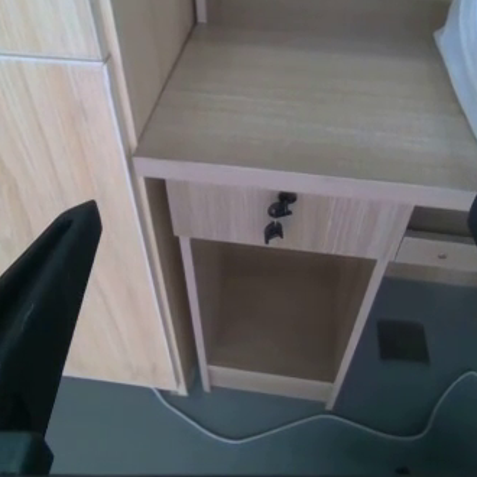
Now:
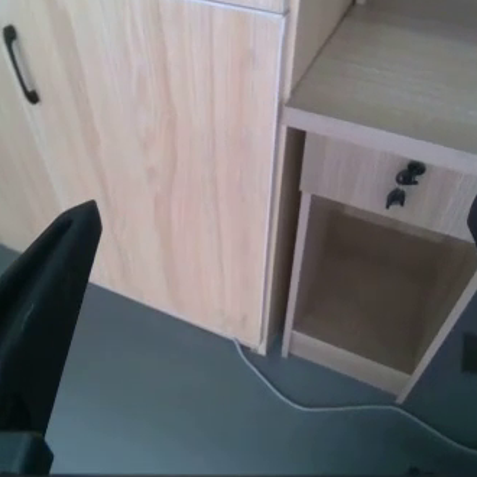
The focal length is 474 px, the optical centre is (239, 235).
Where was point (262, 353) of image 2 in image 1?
[183, 394]
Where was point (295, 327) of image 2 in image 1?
[210, 362]
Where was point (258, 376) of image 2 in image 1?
[183, 419]
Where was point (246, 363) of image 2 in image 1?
[168, 408]
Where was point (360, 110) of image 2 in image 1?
[216, 146]
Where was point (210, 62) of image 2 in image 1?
[36, 122]
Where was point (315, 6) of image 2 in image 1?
[144, 41]
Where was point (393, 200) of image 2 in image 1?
[272, 233]
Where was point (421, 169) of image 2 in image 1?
[292, 198]
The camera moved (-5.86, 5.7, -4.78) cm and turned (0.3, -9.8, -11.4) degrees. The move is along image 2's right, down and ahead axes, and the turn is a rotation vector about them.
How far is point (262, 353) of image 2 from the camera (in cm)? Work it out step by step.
In image 1: (183, 394)
Lens distortion: small
Corrected for the turn = (183, 394) rotated by (-0.3, 9.8, 11.4) degrees = (234, 389)
Shift in y = 389 - 353 = 36 px
Pixels from centre = 389 - 235 = 154 px
Depth = (focal length * move down - pixels from centre * move ahead) / shift = (474 * 5.7 - 154 * (-4.78)) / 36 = (2701.8 - (-736.12)) / 36 = 3437.92 / 36 = 95.5 cm
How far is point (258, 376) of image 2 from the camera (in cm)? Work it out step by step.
In image 1: (183, 419)
Lens distortion: small
Corrected for the turn = (183, 419) rotated by (-0.3, 9.8, 11.4) degrees = (229, 413)
Shift in y = 413 - 376 = 37 px
Pixels from centre = 413 - 235 = 178 px
Depth = (focal length * move down - pixels from centre * move ahead) / shift = (474 * 5.7 - 178 * (-4.78)) / 37 = (2701.8 - (-850.84)) / 37 = 3552.64 / 37 = 96.0 cm
